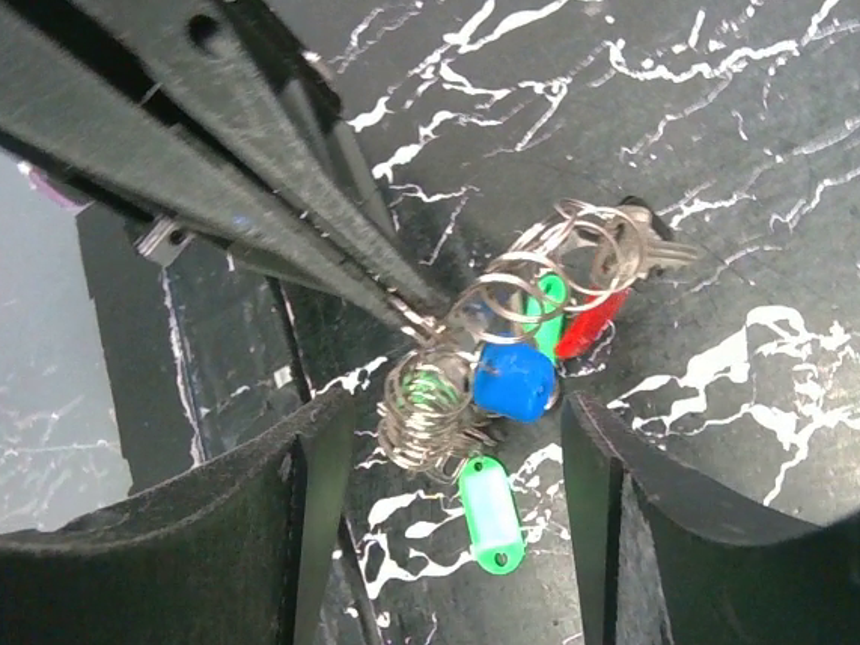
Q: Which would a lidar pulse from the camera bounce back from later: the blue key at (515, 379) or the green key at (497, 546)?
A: the green key
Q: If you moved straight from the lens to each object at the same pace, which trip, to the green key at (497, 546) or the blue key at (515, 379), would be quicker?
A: the blue key
